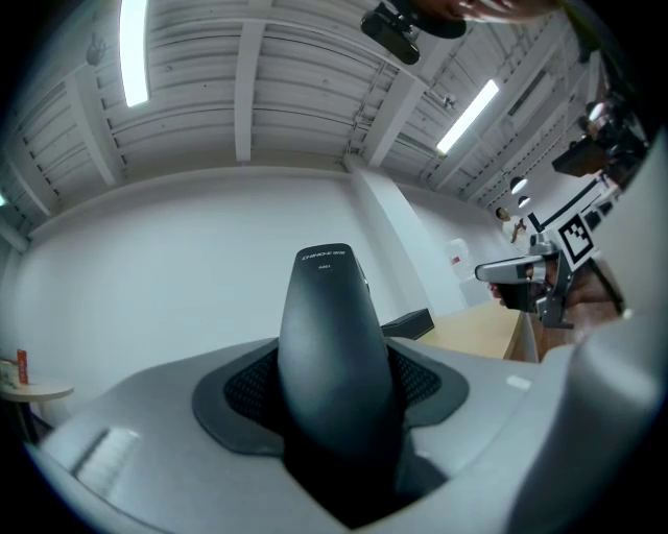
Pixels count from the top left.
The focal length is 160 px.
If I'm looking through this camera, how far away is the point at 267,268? Looks like 111.3 centimetres.
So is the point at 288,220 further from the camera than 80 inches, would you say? no
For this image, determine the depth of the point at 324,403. Approximately 6.6 centimetres.
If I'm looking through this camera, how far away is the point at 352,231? 152.7 centimetres, roughly.
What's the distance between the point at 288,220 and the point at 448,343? Roughly 135.3 centimetres in a straight line.
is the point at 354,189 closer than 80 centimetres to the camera no
